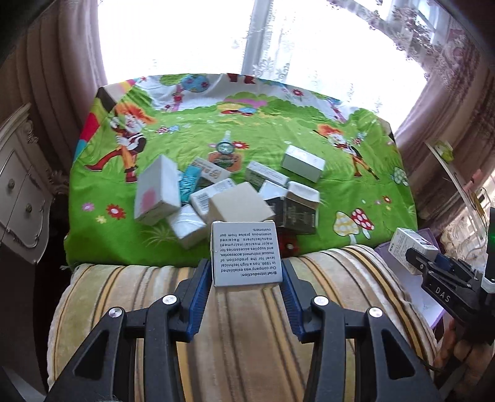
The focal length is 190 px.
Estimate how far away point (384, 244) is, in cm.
30.6
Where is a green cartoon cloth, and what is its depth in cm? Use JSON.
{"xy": [174, 116], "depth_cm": 46.3}
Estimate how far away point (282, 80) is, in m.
0.62
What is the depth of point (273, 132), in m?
0.47
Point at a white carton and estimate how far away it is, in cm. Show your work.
Position in the image: (298, 161)
Opposite edges: (284, 154), (322, 172)
Span in pixels = sqrt((322 - 284)**2 + (172 - 154)**2) = 42 px
True span ~ 8.3 cm
Distance = focal length * true span / span in pixels = 190 * 8.3 / 42 = 37.5 cm
